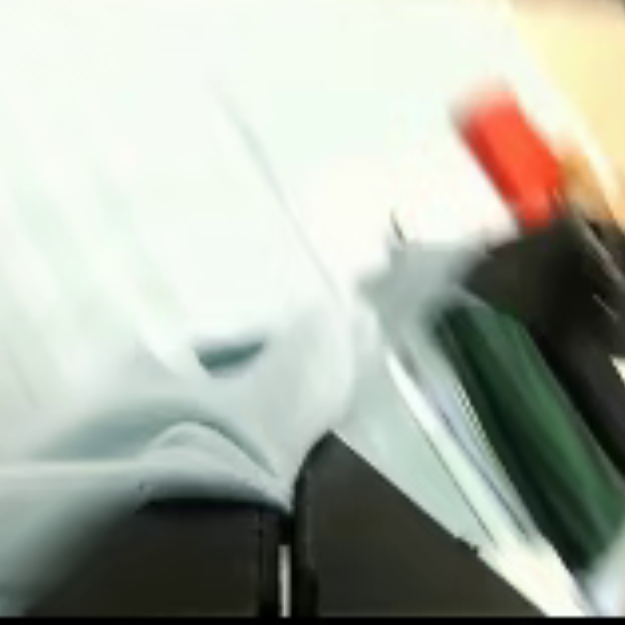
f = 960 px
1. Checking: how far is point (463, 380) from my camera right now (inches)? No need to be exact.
~41 in.
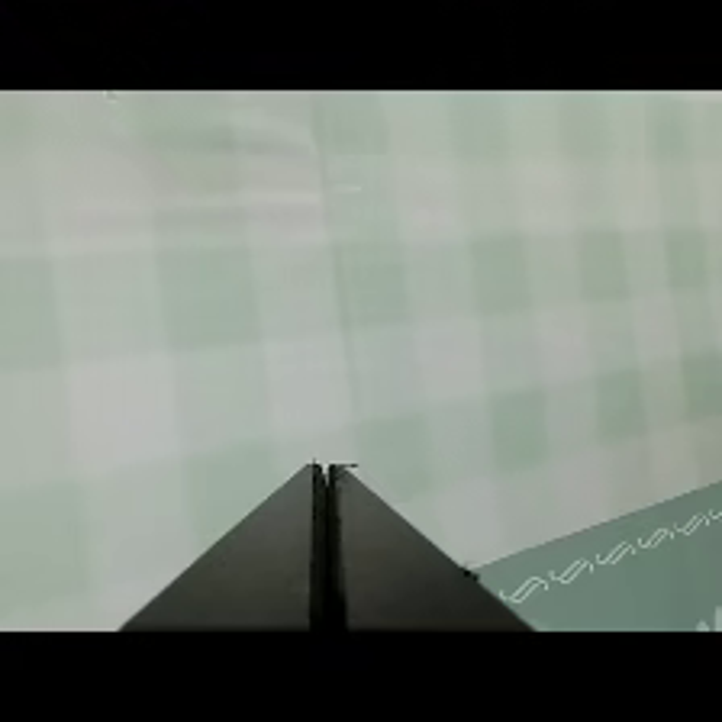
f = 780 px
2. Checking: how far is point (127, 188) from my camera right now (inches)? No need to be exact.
~11 in.
